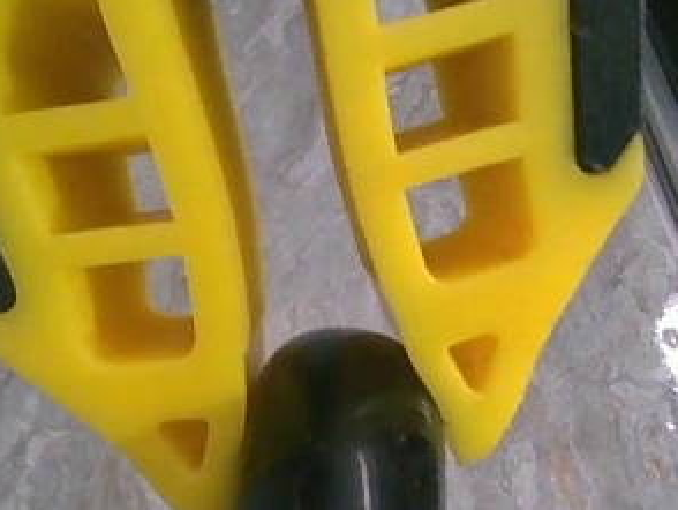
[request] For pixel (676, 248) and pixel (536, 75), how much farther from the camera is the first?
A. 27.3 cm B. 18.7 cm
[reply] A.
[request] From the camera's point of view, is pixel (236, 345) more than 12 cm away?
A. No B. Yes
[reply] A.
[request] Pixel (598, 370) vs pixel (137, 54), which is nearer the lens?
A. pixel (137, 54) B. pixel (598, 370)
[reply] A.
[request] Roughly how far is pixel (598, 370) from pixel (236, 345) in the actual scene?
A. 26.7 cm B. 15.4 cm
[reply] A.
